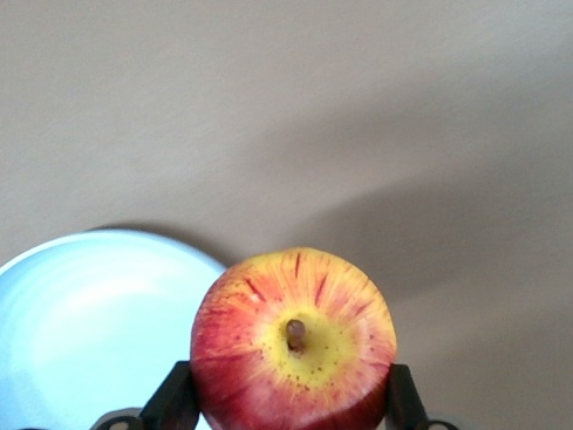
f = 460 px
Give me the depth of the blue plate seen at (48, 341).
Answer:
Roughly 29.7 cm from the viewpoint.
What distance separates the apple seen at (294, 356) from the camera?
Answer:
13.6 cm, roughly.
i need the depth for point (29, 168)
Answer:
Point (29, 168) sits about 28.7 cm away.
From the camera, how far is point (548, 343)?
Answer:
It's about 30.1 cm away.
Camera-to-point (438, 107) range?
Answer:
28.0 cm or so.
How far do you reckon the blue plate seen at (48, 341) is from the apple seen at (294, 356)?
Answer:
Best guess: 22.6 cm.
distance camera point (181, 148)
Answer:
It's roughly 28.5 cm from the lens.
